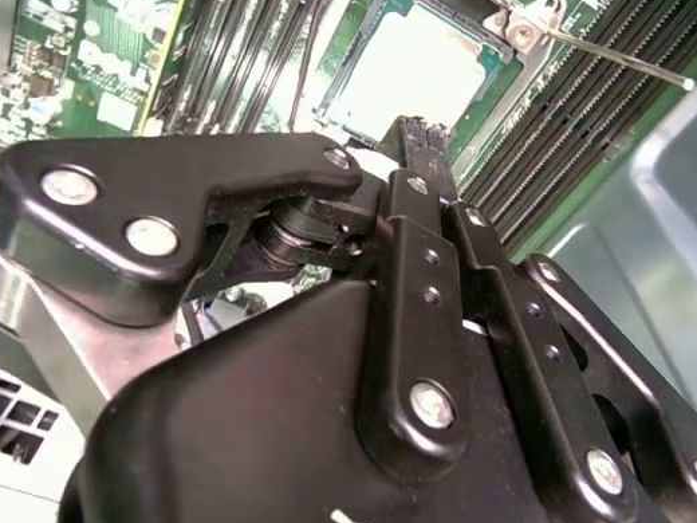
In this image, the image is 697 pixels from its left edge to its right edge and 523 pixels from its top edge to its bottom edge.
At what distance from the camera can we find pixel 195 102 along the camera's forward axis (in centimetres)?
20.3

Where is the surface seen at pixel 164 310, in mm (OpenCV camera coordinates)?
(-25, 7, 75)

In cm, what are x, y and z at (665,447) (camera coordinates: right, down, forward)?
(5.7, 3.3, 9.3)

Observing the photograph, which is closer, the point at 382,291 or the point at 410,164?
the point at 382,291

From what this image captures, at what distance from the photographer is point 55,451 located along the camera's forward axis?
247 mm

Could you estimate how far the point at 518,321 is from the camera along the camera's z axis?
9.5cm

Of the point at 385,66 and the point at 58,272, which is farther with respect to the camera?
the point at 385,66

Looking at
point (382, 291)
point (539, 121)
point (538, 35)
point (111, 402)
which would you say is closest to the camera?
point (111, 402)

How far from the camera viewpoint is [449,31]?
6.99 inches

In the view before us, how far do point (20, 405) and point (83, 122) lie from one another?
0.448 ft

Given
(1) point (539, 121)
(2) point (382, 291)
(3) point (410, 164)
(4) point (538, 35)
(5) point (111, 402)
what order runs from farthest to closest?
(1) point (539, 121)
(4) point (538, 35)
(3) point (410, 164)
(2) point (382, 291)
(5) point (111, 402)

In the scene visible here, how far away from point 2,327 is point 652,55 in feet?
0.669

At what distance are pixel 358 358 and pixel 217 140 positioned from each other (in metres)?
0.051

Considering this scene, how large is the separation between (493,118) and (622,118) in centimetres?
4.9

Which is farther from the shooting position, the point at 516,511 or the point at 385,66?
the point at 385,66

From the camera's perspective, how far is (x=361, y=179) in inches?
4.70

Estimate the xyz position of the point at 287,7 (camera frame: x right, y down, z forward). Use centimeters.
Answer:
(-2.1, -8.7, 18.1)

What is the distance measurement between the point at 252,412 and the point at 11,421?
239 mm

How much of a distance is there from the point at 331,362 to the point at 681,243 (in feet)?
0.484

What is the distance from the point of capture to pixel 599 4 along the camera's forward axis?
173 millimetres

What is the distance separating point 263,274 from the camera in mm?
112

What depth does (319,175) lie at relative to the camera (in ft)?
0.356

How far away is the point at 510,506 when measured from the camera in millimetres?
69
